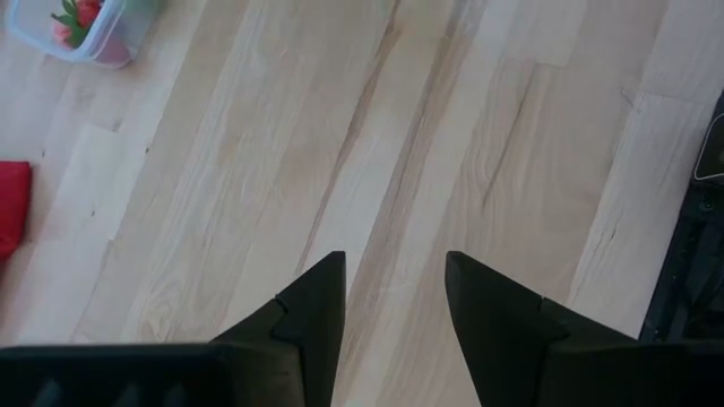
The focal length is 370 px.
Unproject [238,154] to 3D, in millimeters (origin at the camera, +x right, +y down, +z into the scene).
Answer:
(-111, -46, 320)

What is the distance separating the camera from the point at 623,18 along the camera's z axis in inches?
9.92

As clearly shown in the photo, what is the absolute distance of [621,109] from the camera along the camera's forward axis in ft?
0.80

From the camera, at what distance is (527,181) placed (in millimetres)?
255

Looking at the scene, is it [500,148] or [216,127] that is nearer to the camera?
[500,148]

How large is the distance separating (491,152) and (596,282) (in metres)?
0.11

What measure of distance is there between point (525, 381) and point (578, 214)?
0.704 feet

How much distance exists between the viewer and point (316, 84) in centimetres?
30.9

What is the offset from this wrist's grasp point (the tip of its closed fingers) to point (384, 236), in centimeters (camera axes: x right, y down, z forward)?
(0.4, 0.3, 16.7)

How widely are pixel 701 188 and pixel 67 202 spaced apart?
0.53 m

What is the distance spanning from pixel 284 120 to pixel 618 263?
26.9cm

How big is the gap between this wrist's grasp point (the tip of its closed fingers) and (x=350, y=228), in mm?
176

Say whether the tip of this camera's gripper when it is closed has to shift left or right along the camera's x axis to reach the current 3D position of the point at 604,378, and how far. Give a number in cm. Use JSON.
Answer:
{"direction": "right", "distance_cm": 2.0}

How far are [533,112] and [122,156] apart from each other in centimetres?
37.0

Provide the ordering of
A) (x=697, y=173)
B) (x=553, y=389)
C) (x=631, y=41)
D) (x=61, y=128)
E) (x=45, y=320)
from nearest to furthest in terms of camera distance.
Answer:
(x=553, y=389) < (x=697, y=173) < (x=631, y=41) < (x=45, y=320) < (x=61, y=128)

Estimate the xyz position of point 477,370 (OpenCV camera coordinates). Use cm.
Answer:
(2.6, 3.8, 8.4)

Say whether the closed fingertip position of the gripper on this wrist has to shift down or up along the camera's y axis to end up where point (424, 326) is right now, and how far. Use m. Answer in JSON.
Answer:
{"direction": "down", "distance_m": 0.066}

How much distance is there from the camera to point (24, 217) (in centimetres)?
37.5

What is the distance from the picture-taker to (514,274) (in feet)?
0.82

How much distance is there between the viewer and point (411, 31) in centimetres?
29.3

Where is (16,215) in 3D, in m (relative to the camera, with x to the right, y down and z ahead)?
(-0.353, 0.008, 0.367)

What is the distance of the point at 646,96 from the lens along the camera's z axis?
0.24m

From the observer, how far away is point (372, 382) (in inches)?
10.42

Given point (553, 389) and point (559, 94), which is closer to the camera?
point (553, 389)

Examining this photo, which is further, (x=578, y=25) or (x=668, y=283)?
(x=578, y=25)

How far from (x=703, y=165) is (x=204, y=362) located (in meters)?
0.29

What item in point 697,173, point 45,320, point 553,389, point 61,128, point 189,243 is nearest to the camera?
point 553,389
